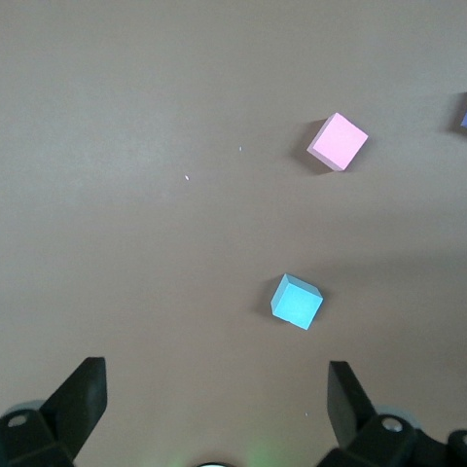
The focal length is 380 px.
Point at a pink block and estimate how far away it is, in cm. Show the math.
Location: (337, 141)
Opposite edges: (320, 130), (354, 155)
Size in the image = √((354 − 320)² + (155 − 130)²) = 42 px
Actual size ≈ 6.3 cm
Distance = focal length × actual size / size in the image = 380 × 6.3 / 42 = 57.0 cm
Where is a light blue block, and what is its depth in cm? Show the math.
Location: (298, 301)
Opposite edges: (276, 292), (316, 312)
Size in the image = √((316 − 276)² + (312 − 292)²) = 45 px
Actual size ≈ 7.3 cm
Distance = focal length × actual size / size in the image = 380 × 7.3 / 45 = 61.6 cm
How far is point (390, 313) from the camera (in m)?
0.660
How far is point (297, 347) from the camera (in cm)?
67.2
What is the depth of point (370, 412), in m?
0.116
